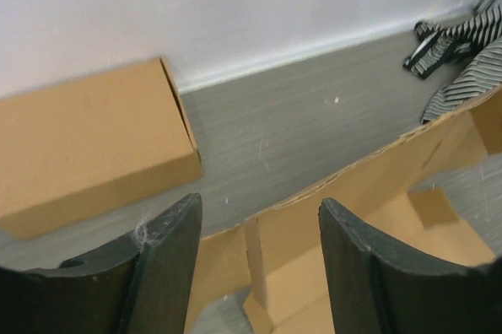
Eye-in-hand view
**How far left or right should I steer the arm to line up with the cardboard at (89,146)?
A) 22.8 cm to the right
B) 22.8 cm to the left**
B)

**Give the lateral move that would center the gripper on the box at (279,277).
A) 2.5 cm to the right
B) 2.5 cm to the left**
A)

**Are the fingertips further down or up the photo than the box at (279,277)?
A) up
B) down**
A)

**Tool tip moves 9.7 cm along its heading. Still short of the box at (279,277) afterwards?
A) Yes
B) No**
B)

